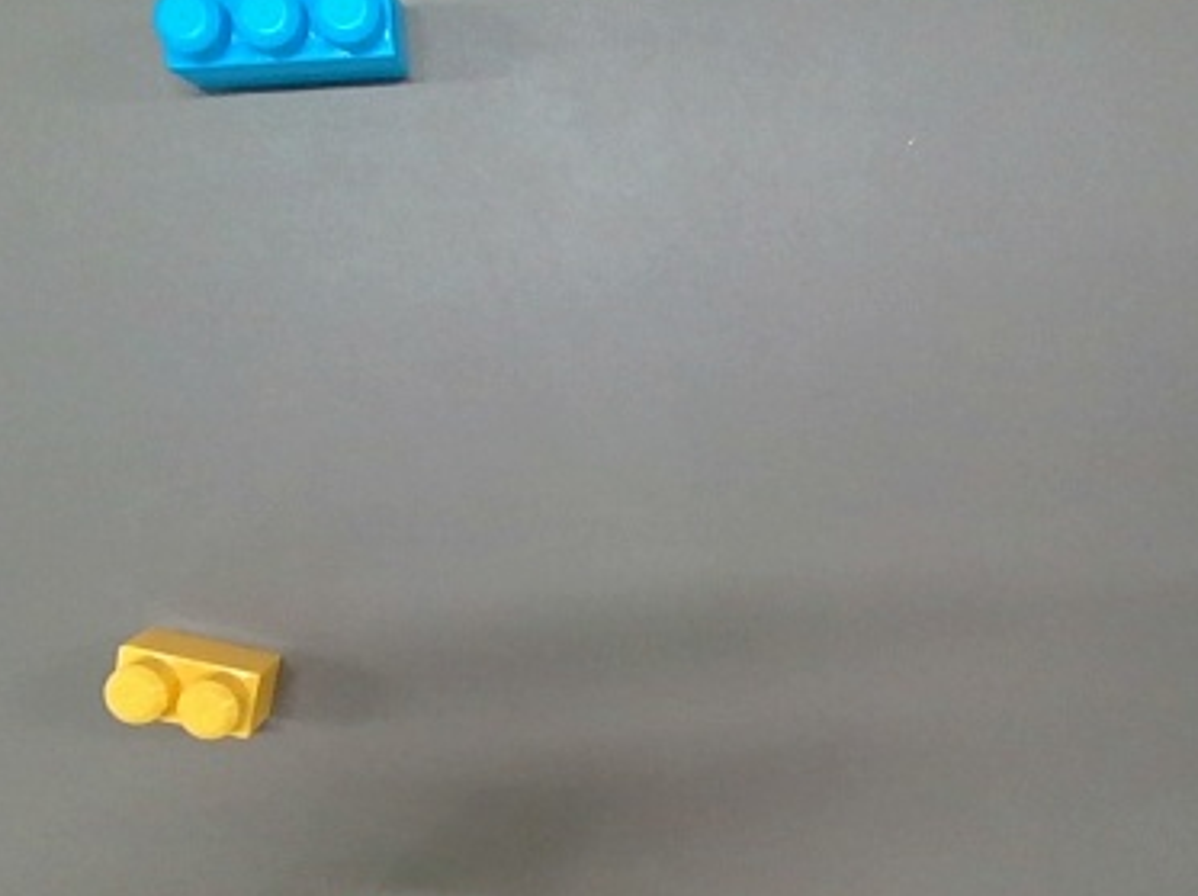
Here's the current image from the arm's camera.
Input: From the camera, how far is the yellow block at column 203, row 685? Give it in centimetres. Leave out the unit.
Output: 53.7
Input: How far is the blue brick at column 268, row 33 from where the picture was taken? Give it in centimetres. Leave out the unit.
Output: 50.2
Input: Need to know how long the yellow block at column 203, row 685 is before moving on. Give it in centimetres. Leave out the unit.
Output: 6.7
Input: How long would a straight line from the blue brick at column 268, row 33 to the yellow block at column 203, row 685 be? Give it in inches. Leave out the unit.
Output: 10.8
